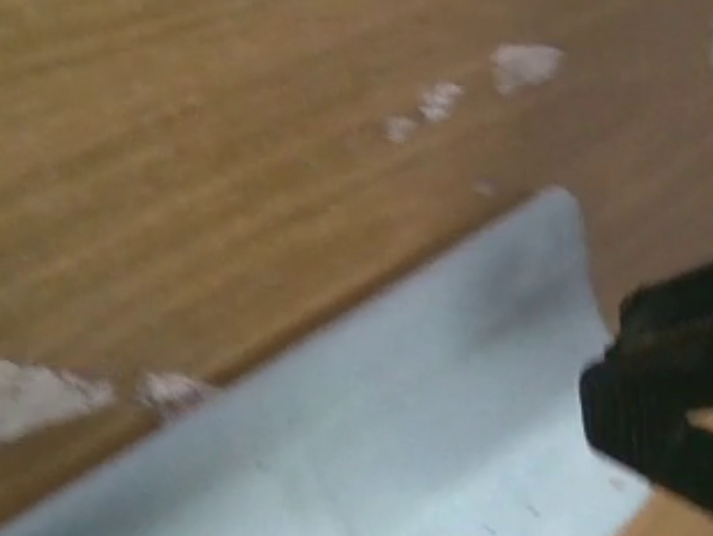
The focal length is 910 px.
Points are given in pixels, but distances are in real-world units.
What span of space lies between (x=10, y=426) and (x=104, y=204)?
0.033 metres

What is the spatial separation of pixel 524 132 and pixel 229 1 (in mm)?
60

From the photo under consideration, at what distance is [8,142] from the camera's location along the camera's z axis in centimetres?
12.8

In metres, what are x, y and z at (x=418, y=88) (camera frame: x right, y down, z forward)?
(0.011, -0.031, 0.161)

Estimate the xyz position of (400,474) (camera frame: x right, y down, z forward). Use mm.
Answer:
(8, 35, 152)

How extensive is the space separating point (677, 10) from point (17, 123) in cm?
14.0

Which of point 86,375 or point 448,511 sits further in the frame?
point 448,511

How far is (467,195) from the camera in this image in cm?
16.5

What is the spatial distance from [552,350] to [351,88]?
6.2cm

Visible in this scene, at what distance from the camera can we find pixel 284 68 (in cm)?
14.9

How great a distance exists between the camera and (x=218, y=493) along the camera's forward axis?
0.448ft

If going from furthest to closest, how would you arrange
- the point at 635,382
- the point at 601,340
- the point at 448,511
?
the point at 601,340 → the point at 448,511 → the point at 635,382

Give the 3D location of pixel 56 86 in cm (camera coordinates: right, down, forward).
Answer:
(-4.0, -2.4, 13.1)

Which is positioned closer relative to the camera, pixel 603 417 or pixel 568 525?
pixel 603 417

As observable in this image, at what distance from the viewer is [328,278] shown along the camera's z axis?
15.0 centimetres

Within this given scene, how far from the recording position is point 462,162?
0.542 feet

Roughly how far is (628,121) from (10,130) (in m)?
0.120

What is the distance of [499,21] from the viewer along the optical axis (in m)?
0.172

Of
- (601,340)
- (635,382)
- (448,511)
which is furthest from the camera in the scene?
(601,340)

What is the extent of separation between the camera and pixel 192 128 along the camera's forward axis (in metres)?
0.141

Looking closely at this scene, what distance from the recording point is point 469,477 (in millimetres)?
160

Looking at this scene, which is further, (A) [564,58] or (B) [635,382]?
(A) [564,58]
